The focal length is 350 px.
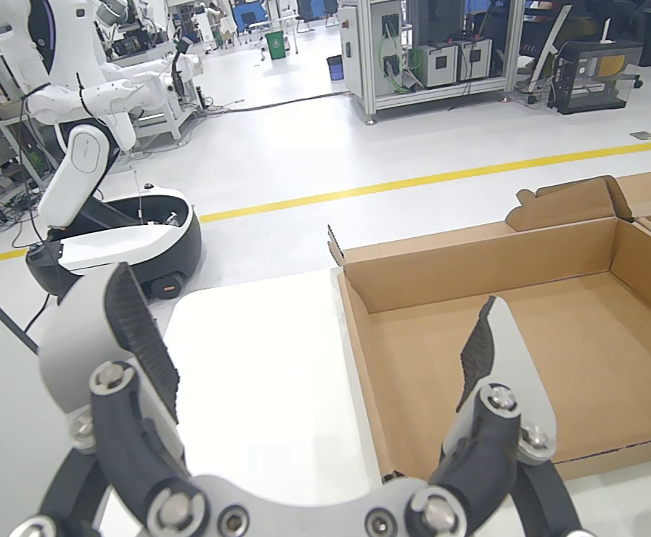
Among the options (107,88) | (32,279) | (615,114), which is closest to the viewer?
(107,88)

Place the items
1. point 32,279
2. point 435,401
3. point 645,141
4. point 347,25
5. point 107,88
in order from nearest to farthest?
point 435,401
point 107,88
point 32,279
point 645,141
point 347,25

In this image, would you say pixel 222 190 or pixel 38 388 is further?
pixel 222 190

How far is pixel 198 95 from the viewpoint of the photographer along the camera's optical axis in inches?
152.81

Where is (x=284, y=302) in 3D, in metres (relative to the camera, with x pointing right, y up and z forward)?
(-0.053, -0.044, 0.451)

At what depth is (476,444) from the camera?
0.073 m

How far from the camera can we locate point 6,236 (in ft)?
7.516

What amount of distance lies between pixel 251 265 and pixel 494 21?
9.405ft

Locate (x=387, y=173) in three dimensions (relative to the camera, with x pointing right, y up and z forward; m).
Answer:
(0.380, 0.584, 2.189)

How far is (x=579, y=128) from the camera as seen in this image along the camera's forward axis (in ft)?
7.616

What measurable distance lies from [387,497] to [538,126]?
2.952 metres

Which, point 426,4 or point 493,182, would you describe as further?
point 426,4

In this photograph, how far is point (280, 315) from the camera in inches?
17.09

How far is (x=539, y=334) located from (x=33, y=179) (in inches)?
149.86

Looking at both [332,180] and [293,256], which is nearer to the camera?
[293,256]

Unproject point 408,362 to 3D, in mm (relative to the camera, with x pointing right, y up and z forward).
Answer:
(83, -94, 350)

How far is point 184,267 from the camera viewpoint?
154.2 cm

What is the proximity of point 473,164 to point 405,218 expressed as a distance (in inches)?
27.32

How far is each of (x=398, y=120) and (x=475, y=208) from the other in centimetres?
135.0

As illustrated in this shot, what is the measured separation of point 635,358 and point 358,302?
0.854 ft

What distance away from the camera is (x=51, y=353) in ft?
0.262

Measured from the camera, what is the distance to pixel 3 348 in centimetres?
45.1

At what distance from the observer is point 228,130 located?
3.265 meters
